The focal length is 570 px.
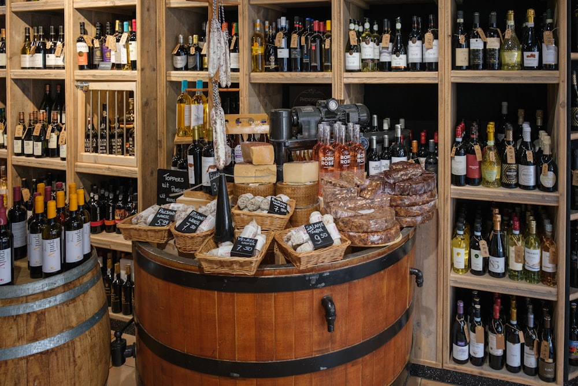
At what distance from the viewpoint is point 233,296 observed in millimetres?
1860

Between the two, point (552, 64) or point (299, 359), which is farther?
point (552, 64)

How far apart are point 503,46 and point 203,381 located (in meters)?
2.12

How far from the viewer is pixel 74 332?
2051 millimetres

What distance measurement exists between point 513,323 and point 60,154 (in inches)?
119

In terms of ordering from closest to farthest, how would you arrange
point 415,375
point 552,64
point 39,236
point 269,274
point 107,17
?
point 269,274, point 39,236, point 552,64, point 415,375, point 107,17

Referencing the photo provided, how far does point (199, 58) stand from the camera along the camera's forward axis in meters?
3.58

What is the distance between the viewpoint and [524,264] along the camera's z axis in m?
2.89

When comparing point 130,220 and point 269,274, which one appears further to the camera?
point 130,220

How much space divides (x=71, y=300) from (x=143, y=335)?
0.29 metres

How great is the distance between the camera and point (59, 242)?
2.18 meters

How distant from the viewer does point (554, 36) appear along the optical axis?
2688 millimetres

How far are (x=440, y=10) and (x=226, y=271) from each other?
1780 mm

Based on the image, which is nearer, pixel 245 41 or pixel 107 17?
pixel 245 41

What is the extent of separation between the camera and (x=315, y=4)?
10.8 ft

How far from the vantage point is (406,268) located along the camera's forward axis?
227 centimetres

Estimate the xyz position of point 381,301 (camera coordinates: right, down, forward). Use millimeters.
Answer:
(335, 393, 2080)

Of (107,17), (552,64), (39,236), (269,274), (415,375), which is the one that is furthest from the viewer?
(107,17)

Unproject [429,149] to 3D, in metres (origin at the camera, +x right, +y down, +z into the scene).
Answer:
(0.73, -0.23, 2.97)

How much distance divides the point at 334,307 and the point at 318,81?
158 cm

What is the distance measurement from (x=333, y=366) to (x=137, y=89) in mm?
2234

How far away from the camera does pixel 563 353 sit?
2828 mm

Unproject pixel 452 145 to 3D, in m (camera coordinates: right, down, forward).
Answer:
(0.86, -0.25, 3.01)
